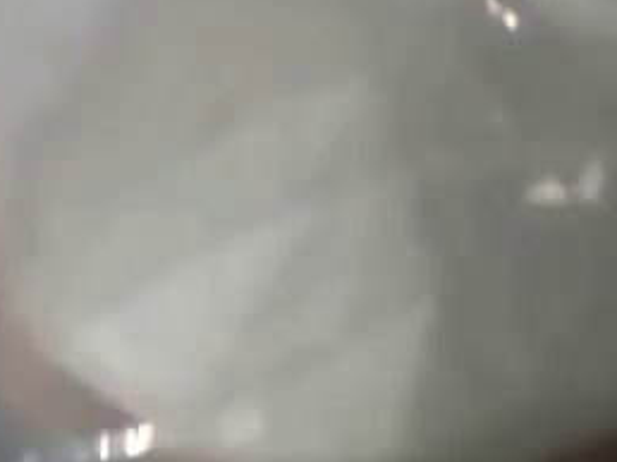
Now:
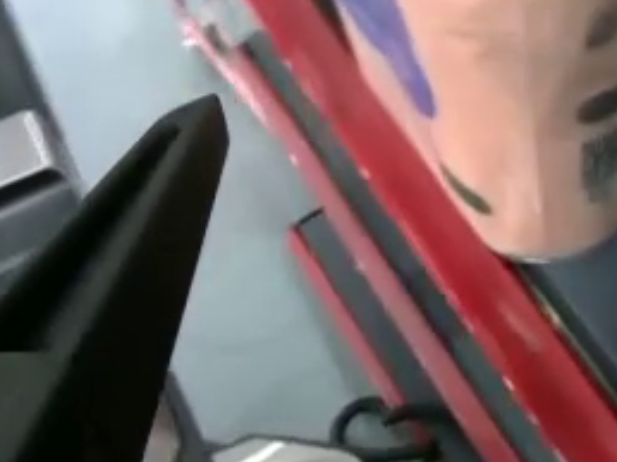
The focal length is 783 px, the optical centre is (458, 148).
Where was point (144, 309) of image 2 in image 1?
on the gripper
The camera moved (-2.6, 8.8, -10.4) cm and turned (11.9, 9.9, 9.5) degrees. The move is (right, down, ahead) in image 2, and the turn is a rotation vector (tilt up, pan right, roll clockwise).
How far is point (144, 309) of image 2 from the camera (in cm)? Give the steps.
Match in image 1: it moves with the camera, so can't triangulate
Estimated depth ≈ 9.2 cm
